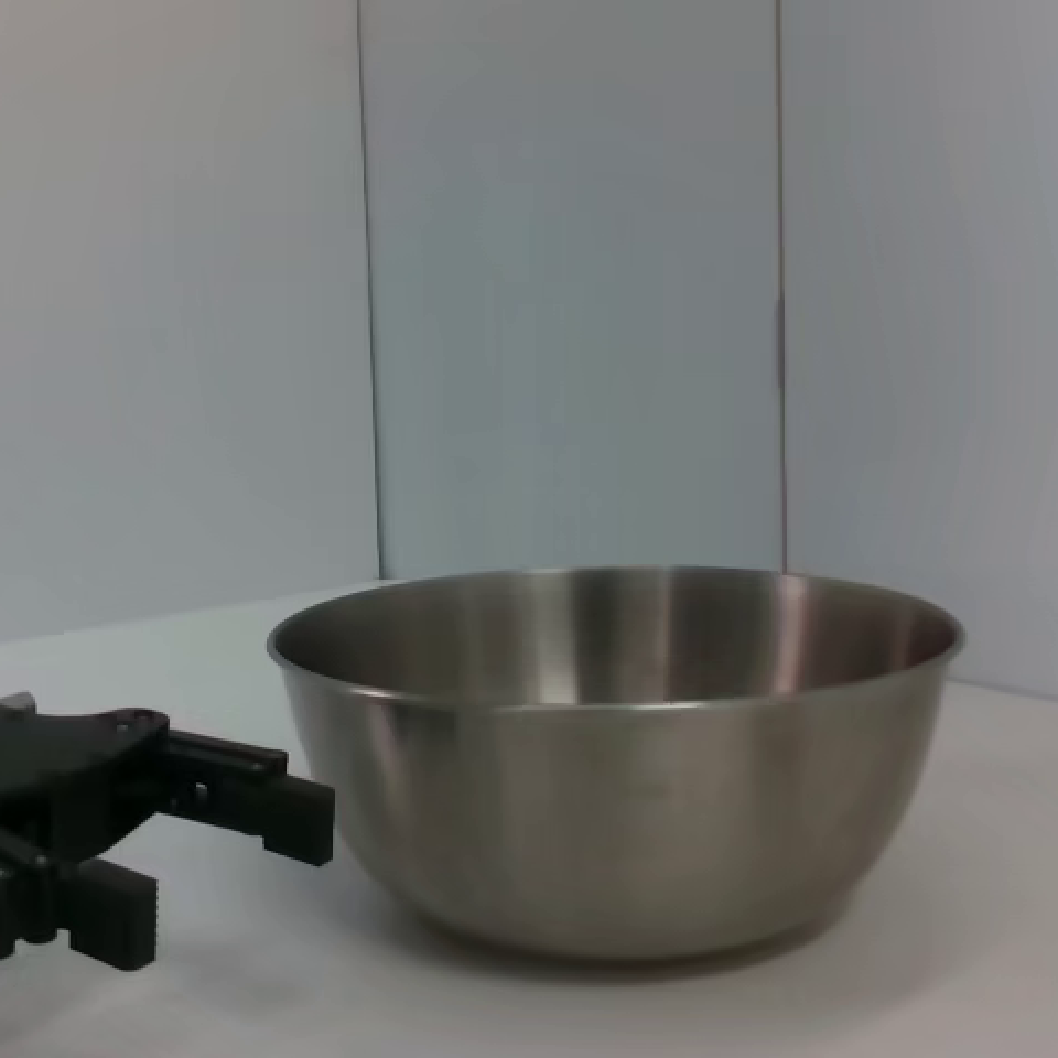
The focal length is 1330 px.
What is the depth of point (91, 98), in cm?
91.1
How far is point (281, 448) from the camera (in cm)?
102.6
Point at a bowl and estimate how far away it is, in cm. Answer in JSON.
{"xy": [580, 761], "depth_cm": 35.6}
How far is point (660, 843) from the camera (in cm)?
36.3
